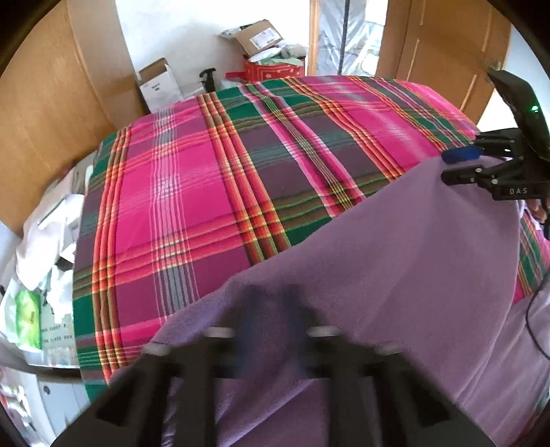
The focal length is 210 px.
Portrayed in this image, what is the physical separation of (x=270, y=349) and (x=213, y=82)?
1198 millimetres

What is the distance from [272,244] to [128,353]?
13.5cm

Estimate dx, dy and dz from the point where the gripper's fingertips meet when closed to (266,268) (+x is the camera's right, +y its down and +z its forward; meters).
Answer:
(-0.003, -0.017, -0.013)

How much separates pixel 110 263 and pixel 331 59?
5.696ft

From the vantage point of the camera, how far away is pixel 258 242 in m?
0.14

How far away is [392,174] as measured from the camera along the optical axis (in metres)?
0.17

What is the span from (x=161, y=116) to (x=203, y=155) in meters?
0.15

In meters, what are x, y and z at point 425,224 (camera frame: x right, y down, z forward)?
(0.114, -0.009, 0.128)

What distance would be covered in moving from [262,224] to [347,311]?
0.270 feet

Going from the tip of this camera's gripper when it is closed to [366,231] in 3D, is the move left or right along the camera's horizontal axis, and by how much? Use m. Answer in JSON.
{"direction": "right", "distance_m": 0.059}

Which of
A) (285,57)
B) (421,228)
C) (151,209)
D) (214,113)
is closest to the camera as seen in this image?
(421,228)

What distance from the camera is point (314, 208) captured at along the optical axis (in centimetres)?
15.6

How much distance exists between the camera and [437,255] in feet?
0.38

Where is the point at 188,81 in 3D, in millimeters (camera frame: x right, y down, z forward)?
(-445, -816, 826)

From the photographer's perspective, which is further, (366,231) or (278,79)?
(278,79)

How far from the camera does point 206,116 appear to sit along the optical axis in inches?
9.15

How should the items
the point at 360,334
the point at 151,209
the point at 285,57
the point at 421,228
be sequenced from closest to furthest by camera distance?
1. the point at 360,334
2. the point at 421,228
3. the point at 151,209
4. the point at 285,57

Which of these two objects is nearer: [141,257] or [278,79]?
[141,257]

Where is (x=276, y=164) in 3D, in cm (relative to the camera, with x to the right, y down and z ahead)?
(0.4, -6.4, 18.0)

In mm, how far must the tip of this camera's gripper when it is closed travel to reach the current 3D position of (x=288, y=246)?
32

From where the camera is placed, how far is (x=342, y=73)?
122.0cm

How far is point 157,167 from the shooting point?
0.19 metres

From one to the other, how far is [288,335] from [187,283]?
7.6 cm

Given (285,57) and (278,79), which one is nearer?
(278,79)

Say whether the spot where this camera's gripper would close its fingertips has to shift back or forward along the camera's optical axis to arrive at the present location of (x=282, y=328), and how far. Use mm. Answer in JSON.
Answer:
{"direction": "back", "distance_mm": 26}

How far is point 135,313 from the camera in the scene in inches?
4.88

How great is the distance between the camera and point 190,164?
7.40 inches
